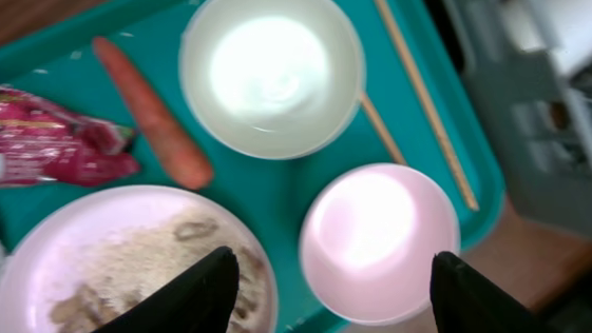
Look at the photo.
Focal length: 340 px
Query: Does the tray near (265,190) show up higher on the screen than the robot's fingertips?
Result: yes
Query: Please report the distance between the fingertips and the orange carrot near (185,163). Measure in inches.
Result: 7.1 in
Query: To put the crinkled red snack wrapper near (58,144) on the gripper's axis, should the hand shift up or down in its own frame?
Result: down
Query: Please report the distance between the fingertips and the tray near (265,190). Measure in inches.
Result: 7.5 in
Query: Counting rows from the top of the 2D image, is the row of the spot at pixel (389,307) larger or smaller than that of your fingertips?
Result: larger
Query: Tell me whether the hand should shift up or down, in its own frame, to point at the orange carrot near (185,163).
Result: down
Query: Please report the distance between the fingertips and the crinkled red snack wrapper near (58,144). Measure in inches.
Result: 9.1 in
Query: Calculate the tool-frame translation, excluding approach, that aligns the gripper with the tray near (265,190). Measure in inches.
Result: left 2.2 in / down 3.3 in
